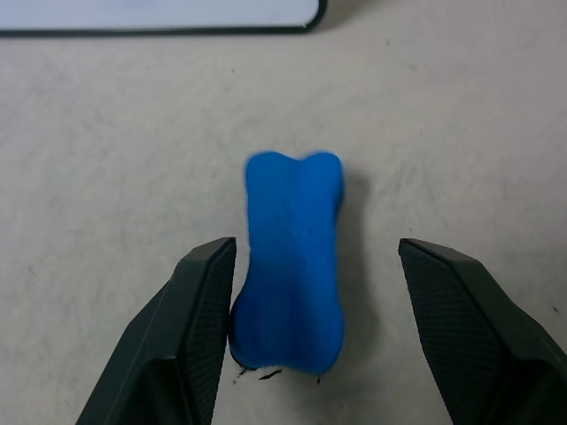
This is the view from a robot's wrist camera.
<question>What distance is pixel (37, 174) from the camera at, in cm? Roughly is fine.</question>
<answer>Pixel (37, 174) lies at roughly 16 cm from the camera.</answer>
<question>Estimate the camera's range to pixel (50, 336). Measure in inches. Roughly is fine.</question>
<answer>In this image, the depth of pixel (50, 336) is roughly 5 in.</answer>
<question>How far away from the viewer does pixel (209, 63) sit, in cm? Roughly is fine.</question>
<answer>Pixel (209, 63) has a depth from the camera of 18 cm.</answer>
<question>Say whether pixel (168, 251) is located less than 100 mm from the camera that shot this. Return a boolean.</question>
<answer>false</answer>
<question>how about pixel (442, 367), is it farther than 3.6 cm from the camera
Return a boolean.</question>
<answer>true</answer>
